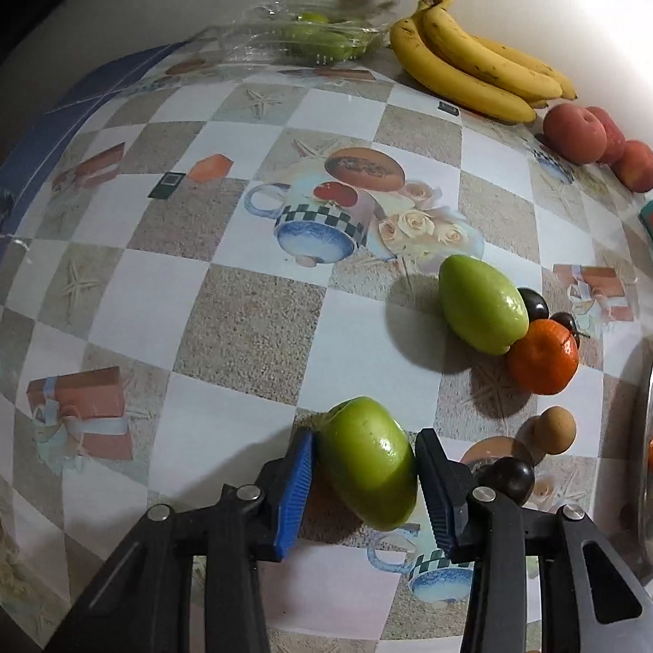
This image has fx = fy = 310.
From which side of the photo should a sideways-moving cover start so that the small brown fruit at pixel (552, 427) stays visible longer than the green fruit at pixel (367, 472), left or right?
left
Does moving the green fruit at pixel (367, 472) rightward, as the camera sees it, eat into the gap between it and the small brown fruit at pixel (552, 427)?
yes
